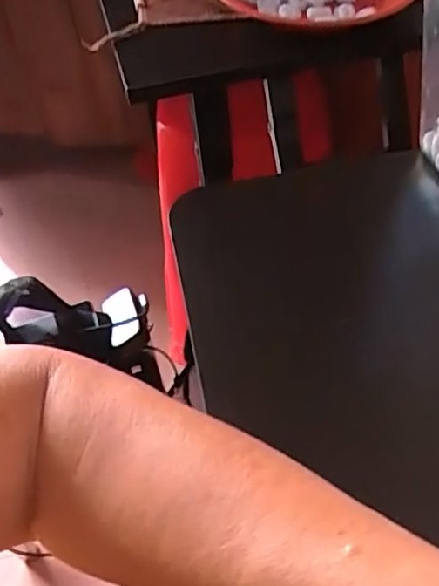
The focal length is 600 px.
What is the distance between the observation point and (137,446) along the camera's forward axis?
0.786ft

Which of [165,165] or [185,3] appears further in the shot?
[165,165]

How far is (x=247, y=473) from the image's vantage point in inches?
8.83

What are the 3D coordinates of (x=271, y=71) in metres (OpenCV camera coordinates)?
(0.049, -0.203, 0.584)

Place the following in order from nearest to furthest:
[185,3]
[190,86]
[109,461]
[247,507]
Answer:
1. [247,507]
2. [109,461]
3. [190,86]
4. [185,3]

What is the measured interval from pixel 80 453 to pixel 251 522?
0.077 meters

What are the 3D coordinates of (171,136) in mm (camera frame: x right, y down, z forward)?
(-77, -252, 1033)

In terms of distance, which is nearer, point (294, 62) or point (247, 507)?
point (247, 507)

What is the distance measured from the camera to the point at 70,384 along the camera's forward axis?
0.861ft

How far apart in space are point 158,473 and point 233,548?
0.042 metres

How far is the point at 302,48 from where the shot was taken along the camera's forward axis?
56.2 cm

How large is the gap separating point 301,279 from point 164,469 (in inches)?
7.41

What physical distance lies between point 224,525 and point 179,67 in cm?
52.6

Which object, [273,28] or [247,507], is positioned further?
[273,28]

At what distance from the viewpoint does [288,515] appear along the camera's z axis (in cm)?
21.0

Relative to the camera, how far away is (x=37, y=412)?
25.4 cm

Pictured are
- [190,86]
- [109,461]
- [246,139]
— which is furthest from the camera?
[246,139]

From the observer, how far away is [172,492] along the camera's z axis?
223 millimetres

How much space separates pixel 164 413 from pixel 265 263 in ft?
0.507

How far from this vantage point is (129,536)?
22.4 cm

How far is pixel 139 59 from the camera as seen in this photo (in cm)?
61.0

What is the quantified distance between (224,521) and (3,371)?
0.114 metres

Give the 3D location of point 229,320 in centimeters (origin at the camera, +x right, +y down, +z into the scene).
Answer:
(0.7, 1.9, 39.5)
